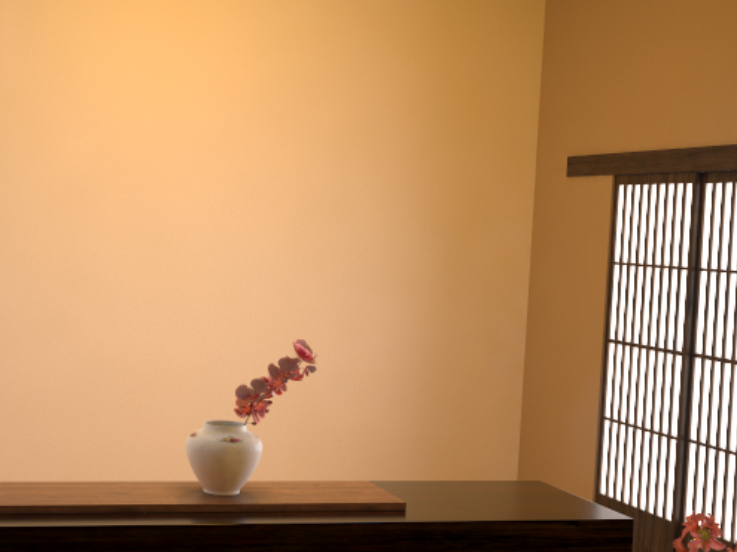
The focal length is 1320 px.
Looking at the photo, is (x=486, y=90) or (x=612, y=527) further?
(x=486, y=90)

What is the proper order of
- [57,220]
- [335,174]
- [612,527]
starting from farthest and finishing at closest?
[335,174], [57,220], [612,527]

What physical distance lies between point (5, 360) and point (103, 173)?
3.40 ft

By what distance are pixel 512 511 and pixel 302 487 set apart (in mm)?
529

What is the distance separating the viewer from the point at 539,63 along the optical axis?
727 cm

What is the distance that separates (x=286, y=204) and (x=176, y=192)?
0.58 meters

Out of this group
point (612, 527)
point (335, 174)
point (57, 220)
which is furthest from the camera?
point (335, 174)

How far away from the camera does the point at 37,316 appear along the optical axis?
20.9ft

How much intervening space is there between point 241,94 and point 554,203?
5.77ft

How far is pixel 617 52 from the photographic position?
21.5 feet

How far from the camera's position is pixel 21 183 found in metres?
6.31

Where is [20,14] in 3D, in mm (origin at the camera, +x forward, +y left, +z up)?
(6264, 1683, 1267)

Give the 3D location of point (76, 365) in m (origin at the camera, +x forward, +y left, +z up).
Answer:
(6.45, 1.44, -0.44)

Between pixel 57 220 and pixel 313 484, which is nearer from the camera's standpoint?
pixel 313 484

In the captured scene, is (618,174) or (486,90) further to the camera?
(486,90)

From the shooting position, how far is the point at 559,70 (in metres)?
7.09

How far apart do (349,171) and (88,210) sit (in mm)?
1382

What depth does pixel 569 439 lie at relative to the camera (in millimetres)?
6835

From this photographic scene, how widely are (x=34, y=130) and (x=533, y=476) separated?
10.5 feet

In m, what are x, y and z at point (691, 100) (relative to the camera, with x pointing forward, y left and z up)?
(5.97, -1.43, 0.78)

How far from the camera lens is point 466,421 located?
7.22 metres

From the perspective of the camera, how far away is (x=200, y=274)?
6648 millimetres

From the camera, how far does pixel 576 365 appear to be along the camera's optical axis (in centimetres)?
680
